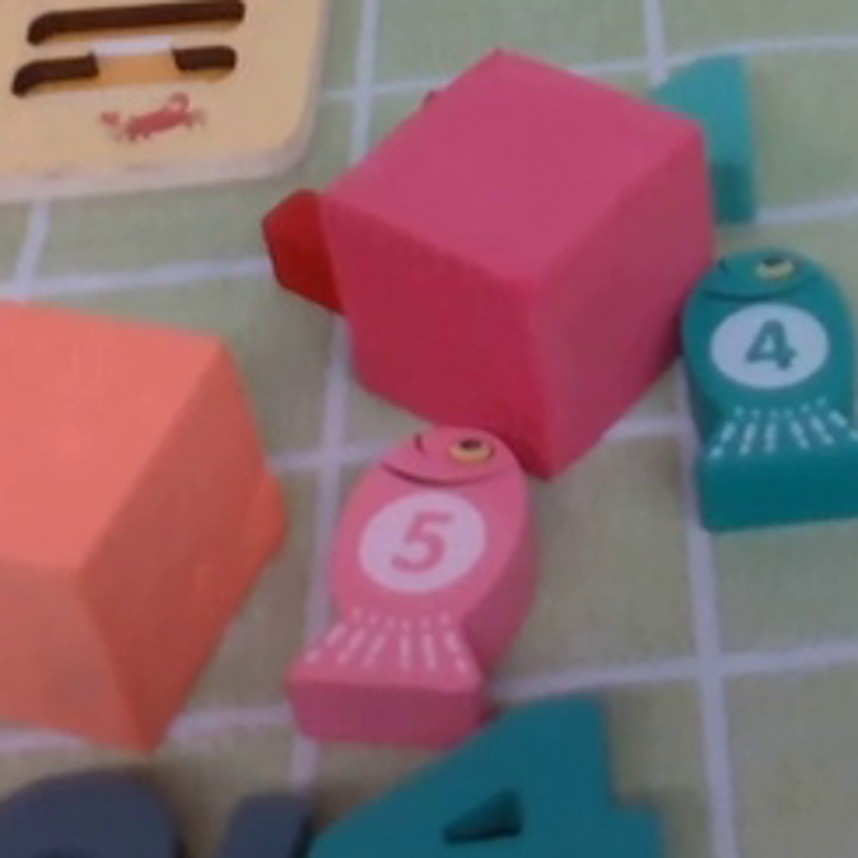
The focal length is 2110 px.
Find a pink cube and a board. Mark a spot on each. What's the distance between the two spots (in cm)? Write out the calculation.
Pink cube: at (516, 243), depth ≈ 28.4 cm
Board: at (138, 57), depth ≈ 37.8 cm
Difference in the image plane ≈ 8.1 cm
Depth difference = 37.8 − 28.4 = 9.4 cm
Distance = √(difference in the image plane² + depth difference²) = √(8.1² + 9.4²) = 12.4 cm
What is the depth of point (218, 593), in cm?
28.2
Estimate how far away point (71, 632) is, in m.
0.256
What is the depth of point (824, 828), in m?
0.261
